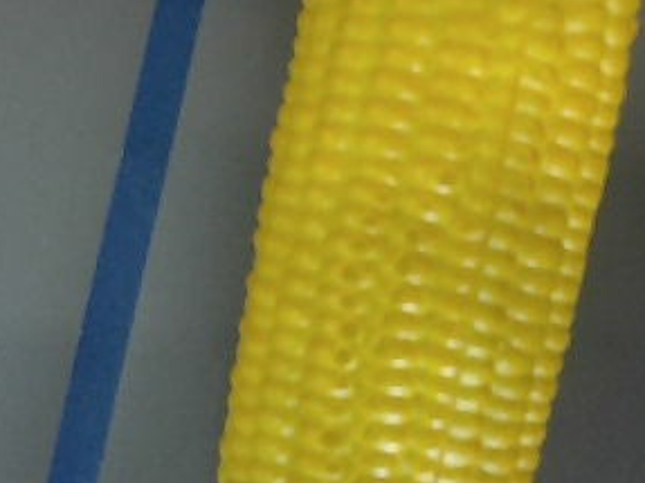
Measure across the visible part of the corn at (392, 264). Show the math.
Real size ~ 4.9 cm
Endpoints: (256, 235), (575, 304)
Size in pixels = sqrt((575 - 256)**2 + (304 - 235)**2) = 326 px
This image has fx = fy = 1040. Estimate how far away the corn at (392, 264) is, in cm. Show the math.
Depth = focal length * real size / size in pixels = 1040 * 4.9 / 326 = 15.6 cm
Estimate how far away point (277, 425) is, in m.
0.149
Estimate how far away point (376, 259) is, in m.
0.145
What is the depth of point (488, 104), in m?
0.144
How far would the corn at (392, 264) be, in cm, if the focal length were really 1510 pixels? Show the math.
Depth = focal length * real size / size in pixels = 1510 * 4.9 / 326 = 22.7 cm
